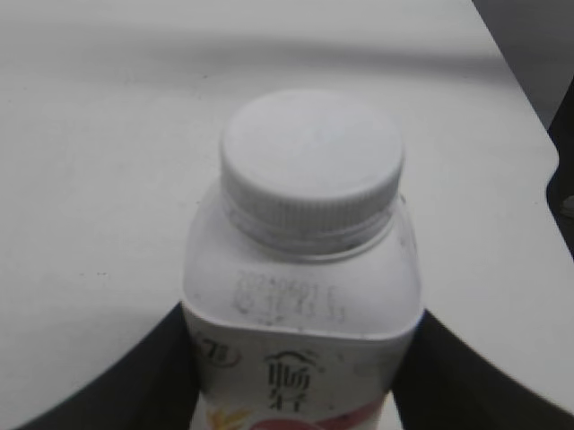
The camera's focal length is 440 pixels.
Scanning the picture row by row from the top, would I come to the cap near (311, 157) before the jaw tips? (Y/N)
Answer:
Y
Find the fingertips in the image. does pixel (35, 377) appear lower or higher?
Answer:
lower
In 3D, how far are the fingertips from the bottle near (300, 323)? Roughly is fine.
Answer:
approximately 4 centimeters
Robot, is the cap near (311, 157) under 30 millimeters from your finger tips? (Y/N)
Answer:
N
